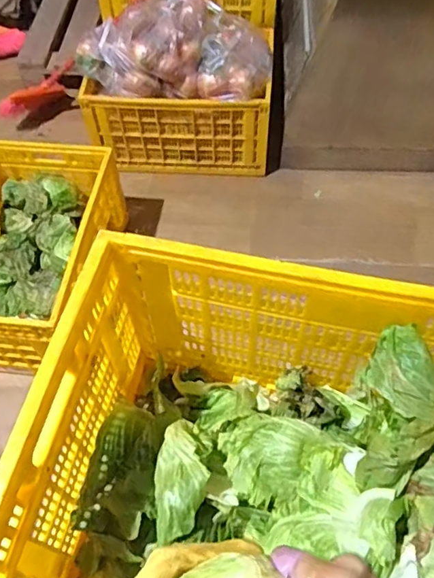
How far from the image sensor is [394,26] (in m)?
1.40

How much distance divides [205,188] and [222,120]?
0.792 ft

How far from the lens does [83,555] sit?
22.20 inches

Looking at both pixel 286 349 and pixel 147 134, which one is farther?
pixel 147 134

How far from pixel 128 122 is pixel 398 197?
885mm

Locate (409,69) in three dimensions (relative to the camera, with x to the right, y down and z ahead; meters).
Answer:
(0.527, -0.602, 1.475)

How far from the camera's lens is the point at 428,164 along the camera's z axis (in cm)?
168.6

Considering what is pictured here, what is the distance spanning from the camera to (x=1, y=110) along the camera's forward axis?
6.561 ft

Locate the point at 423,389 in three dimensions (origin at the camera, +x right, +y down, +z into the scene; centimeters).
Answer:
(20.8, 10.2, 52.6)

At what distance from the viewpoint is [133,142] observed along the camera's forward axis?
1756 mm

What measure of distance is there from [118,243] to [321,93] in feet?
4.04

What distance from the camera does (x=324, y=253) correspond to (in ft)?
5.28

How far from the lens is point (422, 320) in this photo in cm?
54.0

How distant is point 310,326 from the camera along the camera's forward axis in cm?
60.1

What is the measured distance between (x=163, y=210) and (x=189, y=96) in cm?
36.4

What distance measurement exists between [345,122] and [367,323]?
1.24 m

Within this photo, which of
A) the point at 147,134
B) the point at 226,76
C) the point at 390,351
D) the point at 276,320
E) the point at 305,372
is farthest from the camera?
the point at 147,134

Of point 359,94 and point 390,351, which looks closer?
point 390,351

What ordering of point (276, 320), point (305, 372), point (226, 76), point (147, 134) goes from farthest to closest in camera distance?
point (147, 134) → point (226, 76) → point (305, 372) → point (276, 320)

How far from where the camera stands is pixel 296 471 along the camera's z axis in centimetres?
58.8

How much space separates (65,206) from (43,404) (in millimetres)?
1186

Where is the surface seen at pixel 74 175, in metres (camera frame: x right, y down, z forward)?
(-0.423, -0.337, 1.580)

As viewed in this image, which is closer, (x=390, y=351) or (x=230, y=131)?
(x=390, y=351)
